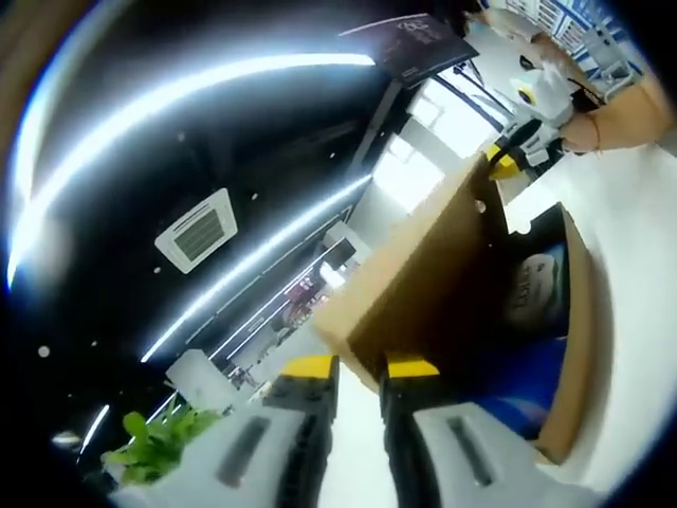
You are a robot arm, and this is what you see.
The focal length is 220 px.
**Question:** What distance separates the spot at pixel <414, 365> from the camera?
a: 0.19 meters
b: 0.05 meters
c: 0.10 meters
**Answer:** c

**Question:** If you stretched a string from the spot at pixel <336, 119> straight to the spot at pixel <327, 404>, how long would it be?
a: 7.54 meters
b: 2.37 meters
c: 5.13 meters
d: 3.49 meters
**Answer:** d

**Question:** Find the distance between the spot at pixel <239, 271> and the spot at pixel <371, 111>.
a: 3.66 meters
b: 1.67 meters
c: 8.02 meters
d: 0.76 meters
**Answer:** a

